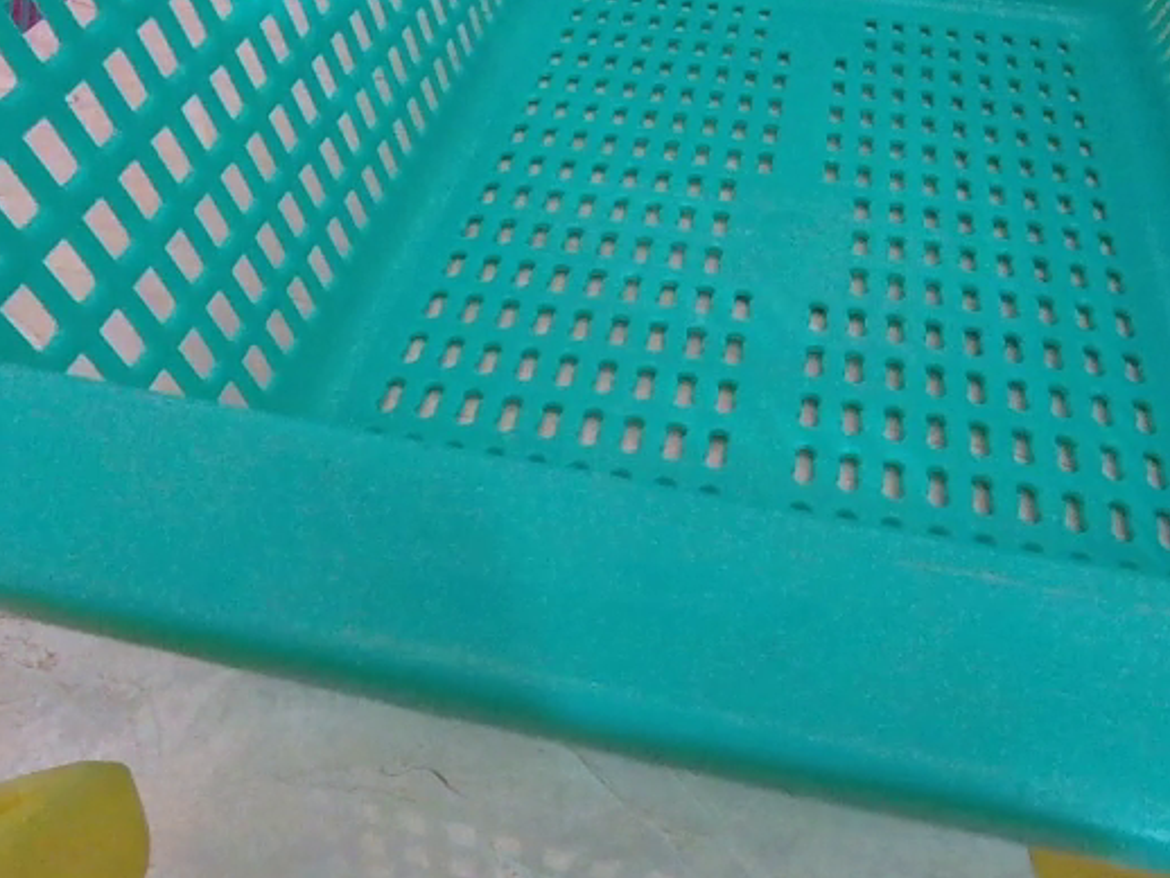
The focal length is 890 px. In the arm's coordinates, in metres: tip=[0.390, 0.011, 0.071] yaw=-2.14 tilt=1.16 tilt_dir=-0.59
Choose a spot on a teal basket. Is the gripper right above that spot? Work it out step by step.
Teal basket: pixel (751, 353)
Spot straight below the gripper: (586, 810)
Error right in the picture ≈ 0.041 m
Error up in the picture ≈ 0.120 m
Picture right, in the arm's axes = (cos(yaw), sin(yaw)) = (cos(-2.14), sin(-2.14)) = (-0.539, -0.842)
Picture up, in the arm's axes = (-sin(yaw), cos(yaw)) = (0.842, -0.539)
Move = error right × picture right + error up × picture up = 0.041 × (-0.539, -0.842) + 0.120 × (0.842, -0.539) = (0.079, -0.099) m
Target = tip + move = (0.390, 0.011) + (0.079, -0.099) = (0.469, -0.088) m
Distance to move = √(0.079² + (-0.099)²) = 0.127 m
Lined up (within 0.02 m)? 0.127 ≥ 0.02, so no
